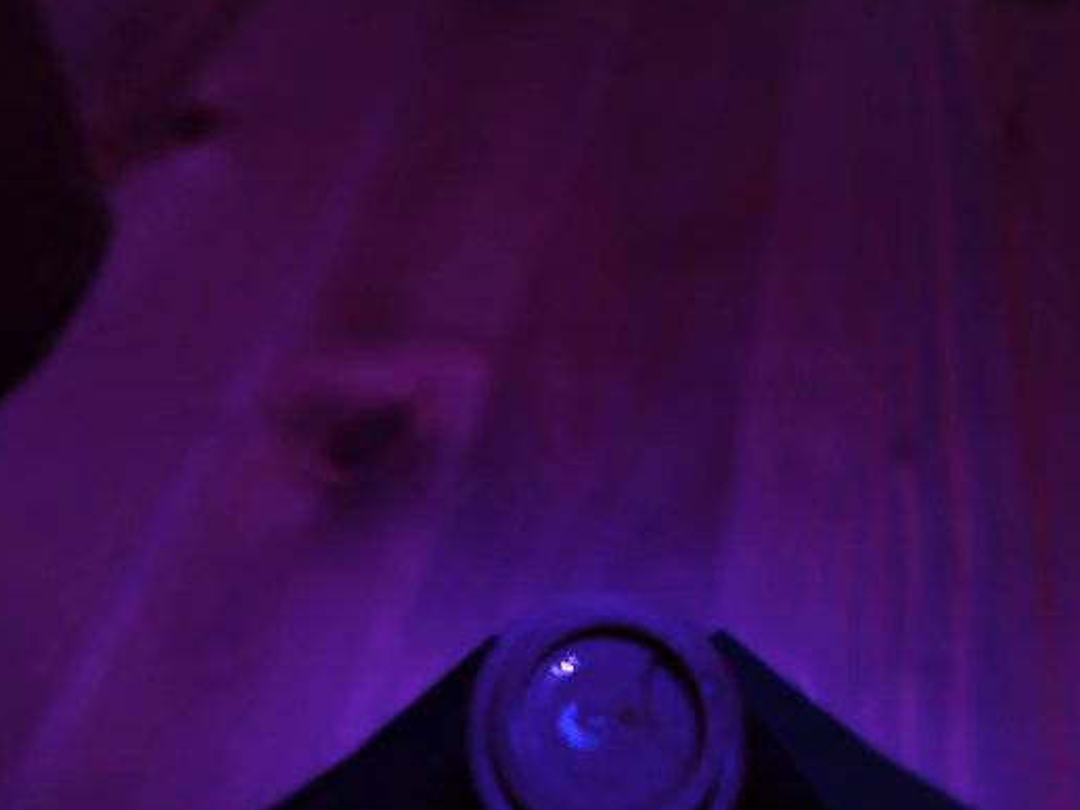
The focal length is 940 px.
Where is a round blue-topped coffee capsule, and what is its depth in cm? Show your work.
Pixel: (605, 729)
Endpoints: (469, 738), (741, 738)
Apparent size = 741 - 469 = 272 px
True size: about 2.8 cm
Distance from the camera = focal length * true size / apparent size = 940 * 2.8 / 272 = 9.7 cm
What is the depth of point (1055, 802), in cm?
13.2
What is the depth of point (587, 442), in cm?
16.7
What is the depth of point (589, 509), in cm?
15.9
